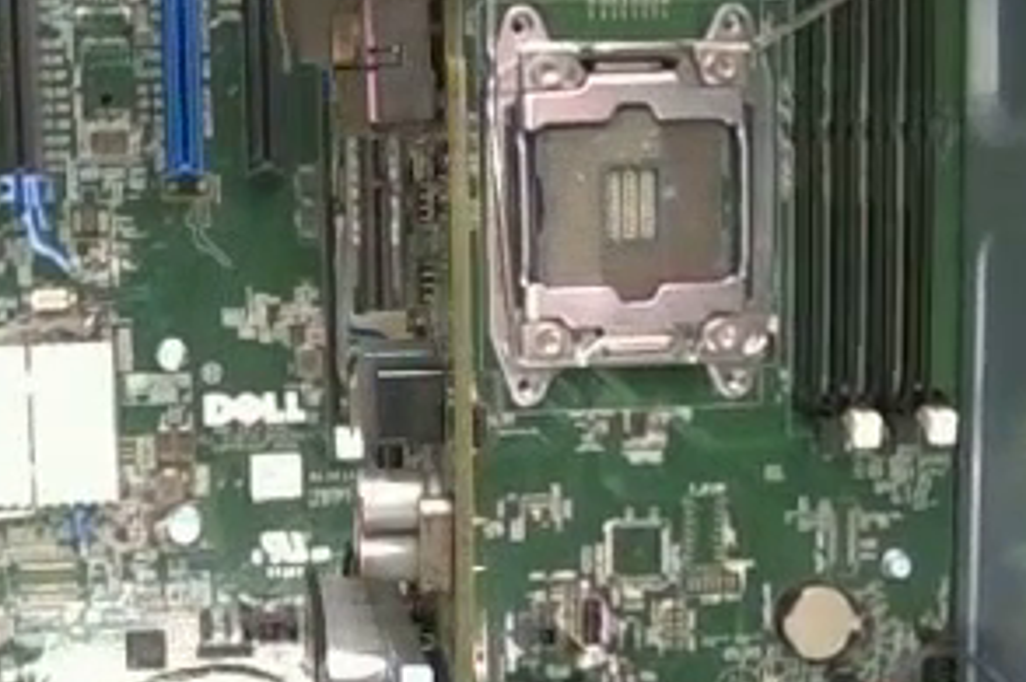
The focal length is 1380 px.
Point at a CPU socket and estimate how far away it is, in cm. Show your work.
Location: (628, 204)
Endpoints: (632, 43), (632, 365)
Span in pixels = 365 - 43 = 322 px
Actual span ~ 8.3 cm
Depth = focal length * actual span / span in pixels = 1380 * 8.3 / 322 = 35.6 cm
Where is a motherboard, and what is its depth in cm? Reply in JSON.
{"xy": [99, 257], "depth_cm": 35.3}
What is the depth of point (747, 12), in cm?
35.8
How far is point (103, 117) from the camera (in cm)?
35.0
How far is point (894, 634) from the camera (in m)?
0.38
